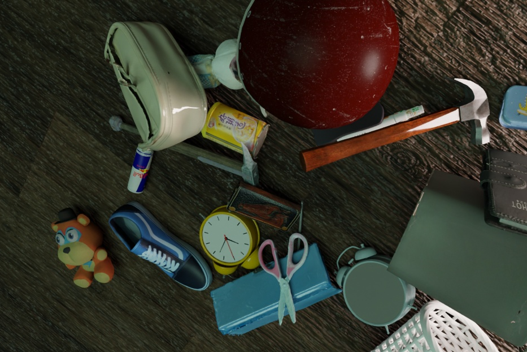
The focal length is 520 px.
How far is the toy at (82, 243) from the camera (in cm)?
110.3
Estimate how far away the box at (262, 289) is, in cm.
99.0
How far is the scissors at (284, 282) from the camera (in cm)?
92.2
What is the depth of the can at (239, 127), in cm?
90.3
